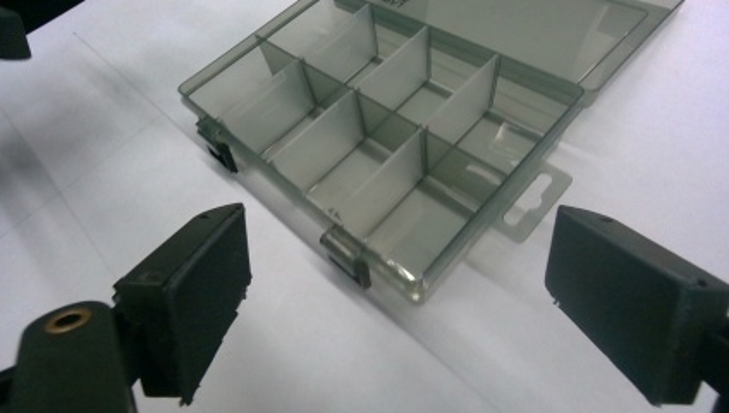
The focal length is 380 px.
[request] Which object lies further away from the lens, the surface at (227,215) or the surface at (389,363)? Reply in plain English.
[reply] The surface at (389,363) is the farther one.
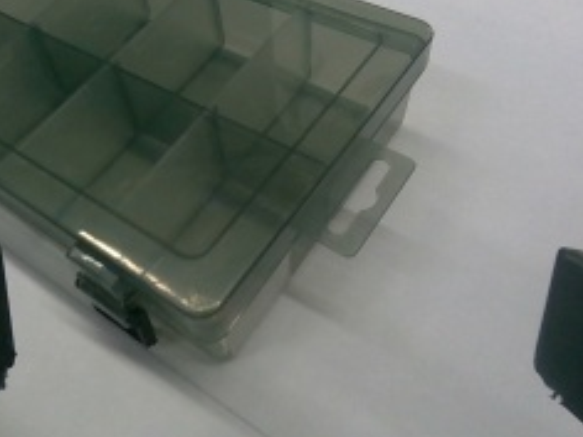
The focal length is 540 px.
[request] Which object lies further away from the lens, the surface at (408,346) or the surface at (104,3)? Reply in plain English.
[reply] The surface at (104,3) is the farther one.
